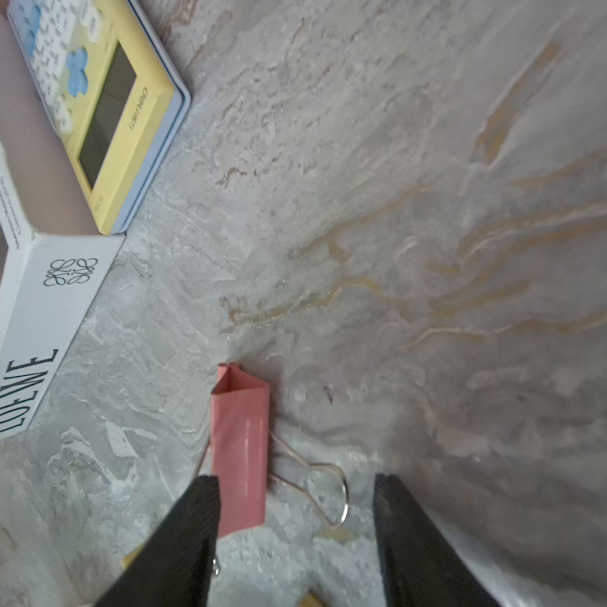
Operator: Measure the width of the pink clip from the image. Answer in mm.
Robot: 22 millimeters.
